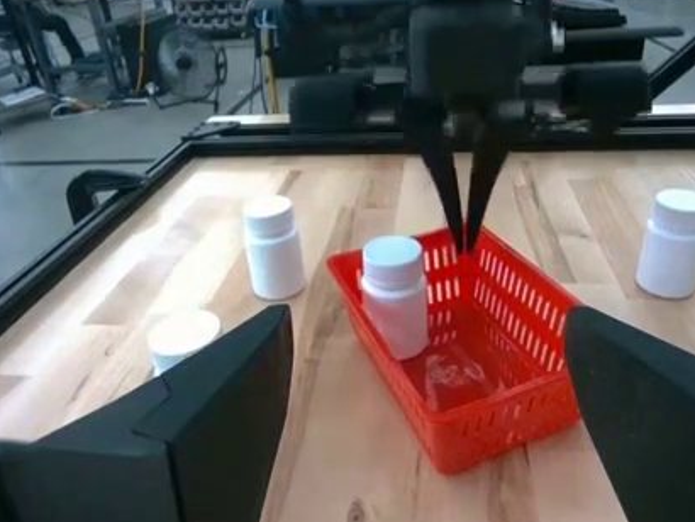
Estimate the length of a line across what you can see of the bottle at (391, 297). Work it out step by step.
Actual span ≈ 3.7 cm
Endpoints: (363, 299), (426, 296)
Apparent span = √((426 - 363)² + (299 - 296)²) = 63 px
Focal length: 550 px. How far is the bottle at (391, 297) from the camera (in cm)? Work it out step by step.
Depth = focal length · actual span / apparent span = 550 · 3.7 / 63 = 32.3 cm
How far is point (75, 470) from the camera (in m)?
0.043
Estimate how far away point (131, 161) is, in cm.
301.1
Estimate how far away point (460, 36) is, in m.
0.228
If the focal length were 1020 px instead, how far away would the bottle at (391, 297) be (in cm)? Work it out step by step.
Depth = focal length · actual span / apparent span = 1020 · 3.7 / 63 = 59.9 cm
